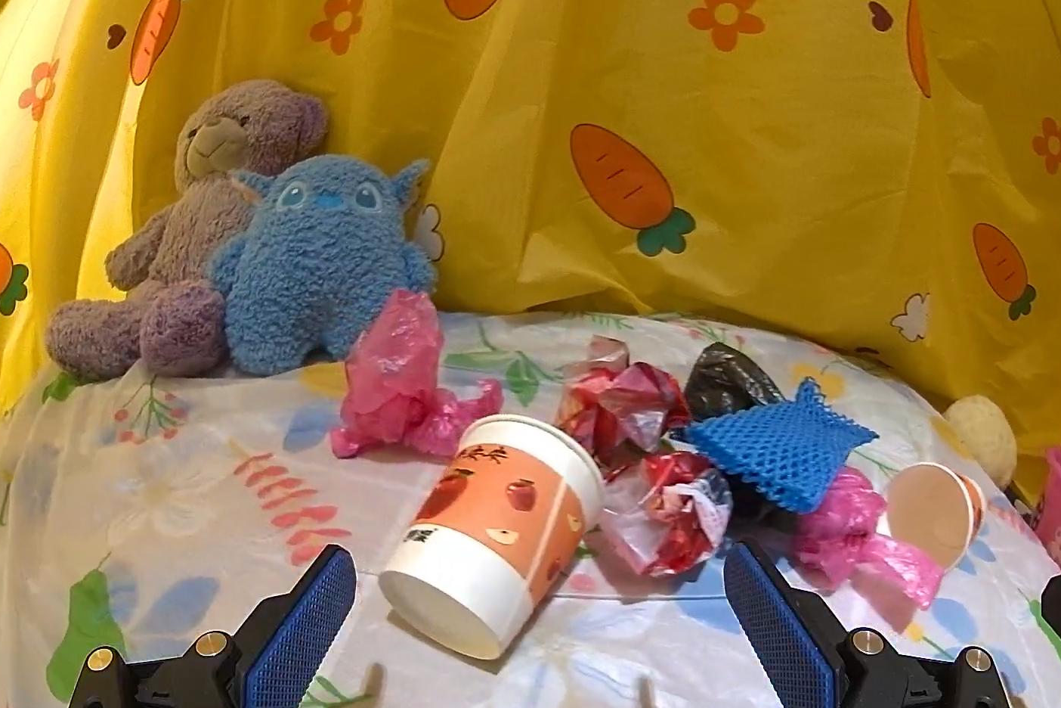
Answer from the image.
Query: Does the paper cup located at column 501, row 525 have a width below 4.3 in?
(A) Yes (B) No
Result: (A) Yes
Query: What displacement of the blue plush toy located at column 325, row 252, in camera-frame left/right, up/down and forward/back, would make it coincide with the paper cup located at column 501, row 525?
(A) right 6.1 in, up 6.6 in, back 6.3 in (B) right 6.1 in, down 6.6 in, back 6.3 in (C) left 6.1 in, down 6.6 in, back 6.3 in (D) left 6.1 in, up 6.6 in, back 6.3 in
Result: (B) right 6.1 in, down 6.6 in, back 6.3 in
